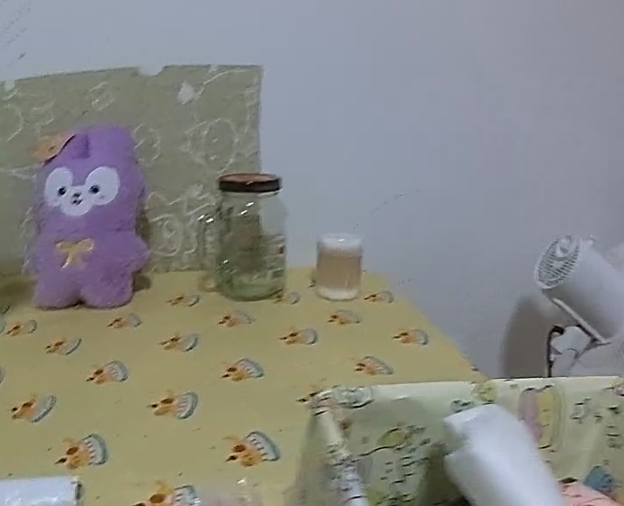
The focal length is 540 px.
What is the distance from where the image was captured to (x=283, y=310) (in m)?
0.602

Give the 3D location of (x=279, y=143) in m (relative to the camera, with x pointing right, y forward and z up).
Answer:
(-0.040, 0.713, 0.148)

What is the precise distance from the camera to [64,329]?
0.523 metres

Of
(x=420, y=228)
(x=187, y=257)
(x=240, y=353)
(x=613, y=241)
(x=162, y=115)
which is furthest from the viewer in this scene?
(x=613, y=241)

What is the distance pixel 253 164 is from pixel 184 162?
0.296ft

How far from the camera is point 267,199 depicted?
609 mm

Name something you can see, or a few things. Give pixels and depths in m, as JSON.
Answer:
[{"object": "white roll", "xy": [515, 495], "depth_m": 0.160}]

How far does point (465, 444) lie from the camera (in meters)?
0.170

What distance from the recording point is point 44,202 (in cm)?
57.9

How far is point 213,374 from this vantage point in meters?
0.451

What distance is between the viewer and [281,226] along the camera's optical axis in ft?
2.043

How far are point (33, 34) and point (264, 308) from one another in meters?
0.461

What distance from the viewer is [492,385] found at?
10.21 inches

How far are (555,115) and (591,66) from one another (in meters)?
0.129

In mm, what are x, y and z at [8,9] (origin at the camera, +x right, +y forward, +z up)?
(-362, 567, 343)

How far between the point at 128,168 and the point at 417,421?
0.485m

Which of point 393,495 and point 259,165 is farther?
point 259,165

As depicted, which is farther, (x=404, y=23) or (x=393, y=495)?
(x=404, y=23)
